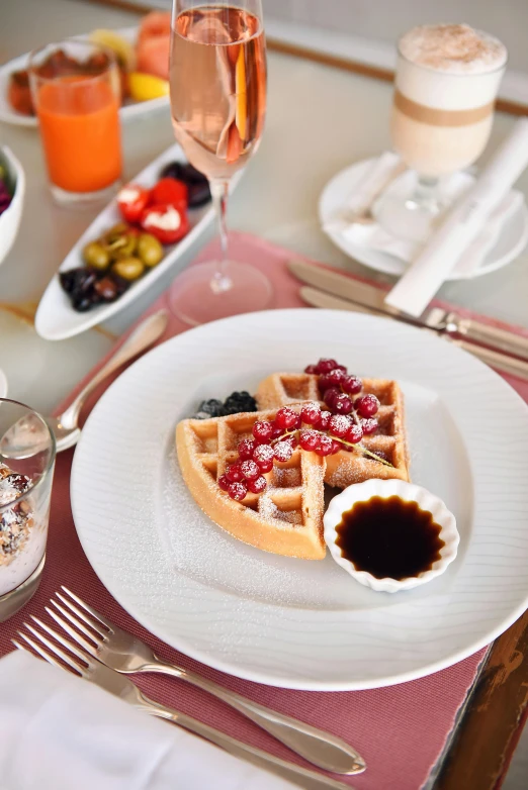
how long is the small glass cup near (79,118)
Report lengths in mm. around 114 mm
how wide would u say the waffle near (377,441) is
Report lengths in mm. around 91 mm
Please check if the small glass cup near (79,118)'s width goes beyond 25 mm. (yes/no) yes
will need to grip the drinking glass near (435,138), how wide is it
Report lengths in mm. around 62 mm
